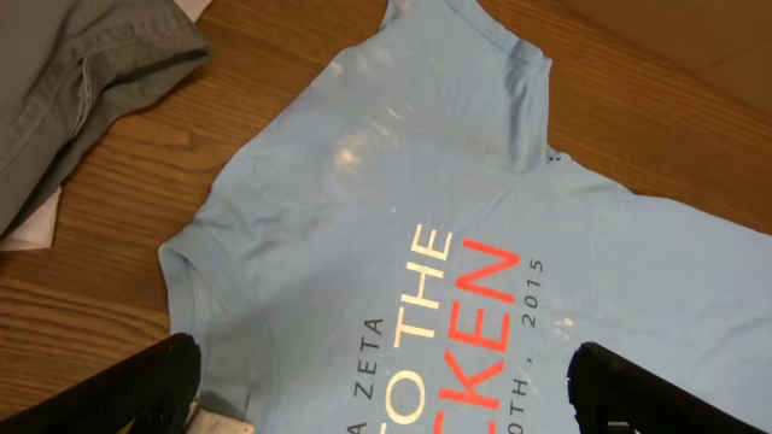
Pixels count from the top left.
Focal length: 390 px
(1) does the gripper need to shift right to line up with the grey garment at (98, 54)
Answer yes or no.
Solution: no
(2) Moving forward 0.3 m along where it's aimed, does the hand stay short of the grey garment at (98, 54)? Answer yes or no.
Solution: no
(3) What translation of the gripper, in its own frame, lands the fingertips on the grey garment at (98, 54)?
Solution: left: 0.156 m, then up: 0.059 m, then forward: 0.156 m
